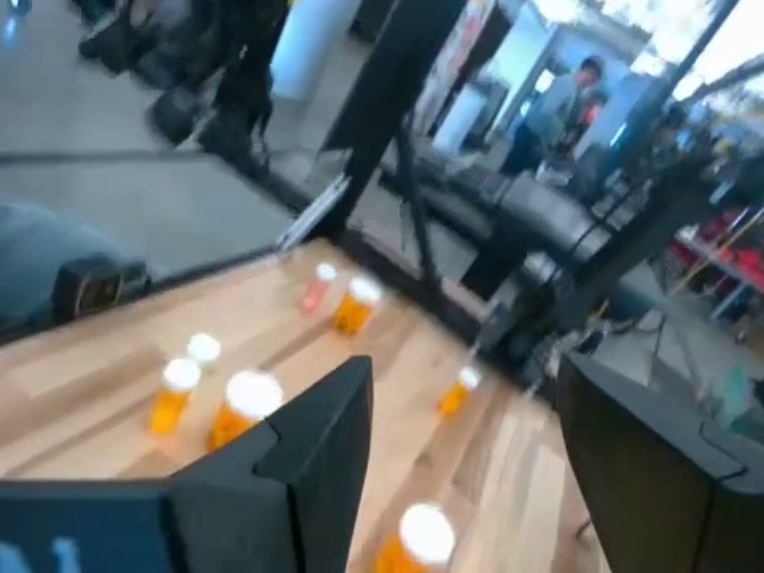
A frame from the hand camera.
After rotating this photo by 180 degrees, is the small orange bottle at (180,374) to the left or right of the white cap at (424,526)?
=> right
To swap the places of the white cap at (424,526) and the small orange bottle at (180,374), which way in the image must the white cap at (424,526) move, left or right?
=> left
